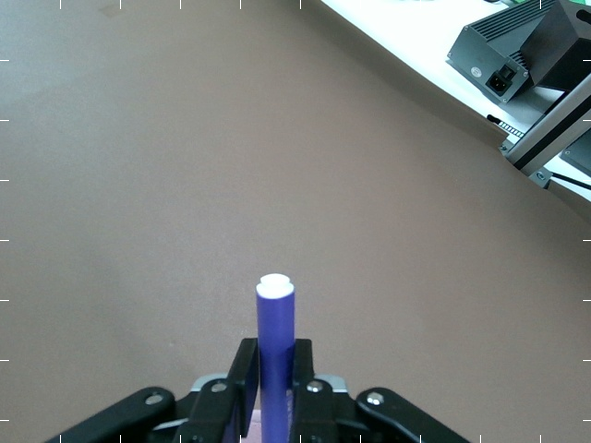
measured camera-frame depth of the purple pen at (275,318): 149mm
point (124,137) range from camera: 377mm
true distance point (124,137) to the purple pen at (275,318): 317mm
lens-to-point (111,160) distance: 362mm
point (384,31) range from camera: 555mm
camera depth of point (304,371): 131mm
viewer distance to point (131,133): 381mm
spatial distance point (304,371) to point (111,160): 324mm
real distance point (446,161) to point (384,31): 259mm
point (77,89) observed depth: 398mm
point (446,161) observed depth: 433mm
